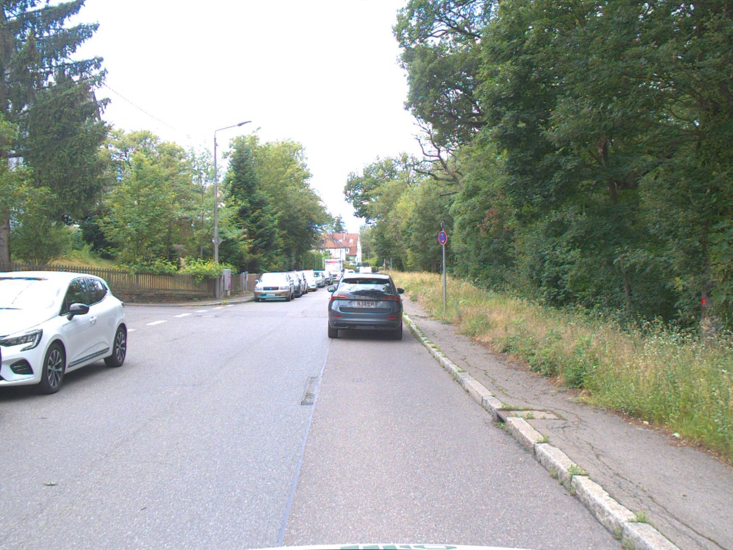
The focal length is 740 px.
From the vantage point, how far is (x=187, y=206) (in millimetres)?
36657

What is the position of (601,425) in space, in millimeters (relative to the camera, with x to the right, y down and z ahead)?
(2303, 1406, 7278)

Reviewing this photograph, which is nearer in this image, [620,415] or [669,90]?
[620,415]

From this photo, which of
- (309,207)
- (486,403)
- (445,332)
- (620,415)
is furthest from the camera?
(309,207)

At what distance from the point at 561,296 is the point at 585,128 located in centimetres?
1437

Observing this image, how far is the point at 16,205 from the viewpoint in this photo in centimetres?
1499

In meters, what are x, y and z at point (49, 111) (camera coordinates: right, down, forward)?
(-11.08, -5.44, 25.77)

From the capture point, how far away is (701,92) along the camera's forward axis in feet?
42.5

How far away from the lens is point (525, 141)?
19.7m

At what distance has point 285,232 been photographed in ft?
213

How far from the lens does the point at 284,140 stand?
79.7 meters

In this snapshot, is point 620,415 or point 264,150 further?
point 264,150

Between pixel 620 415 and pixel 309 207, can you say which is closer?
pixel 620 415

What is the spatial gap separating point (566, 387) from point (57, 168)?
21.8 m

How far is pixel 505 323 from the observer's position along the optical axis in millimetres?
14964

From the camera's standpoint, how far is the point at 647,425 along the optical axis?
737 centimetres

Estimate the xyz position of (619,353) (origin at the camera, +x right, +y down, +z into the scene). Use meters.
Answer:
(3.42, 1.01, 10.05)

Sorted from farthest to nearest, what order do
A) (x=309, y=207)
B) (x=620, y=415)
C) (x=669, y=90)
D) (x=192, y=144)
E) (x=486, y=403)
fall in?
(x=309, y=207)
(x=192, y=144)
(x=669, y=90)
(x=486, y=403)
(x=620, y=415)

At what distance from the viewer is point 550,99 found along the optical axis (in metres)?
20.0

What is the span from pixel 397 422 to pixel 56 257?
77.6 feet

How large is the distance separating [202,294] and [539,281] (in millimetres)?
15194

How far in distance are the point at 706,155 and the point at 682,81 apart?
2.35 metres

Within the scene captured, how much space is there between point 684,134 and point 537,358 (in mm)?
4333
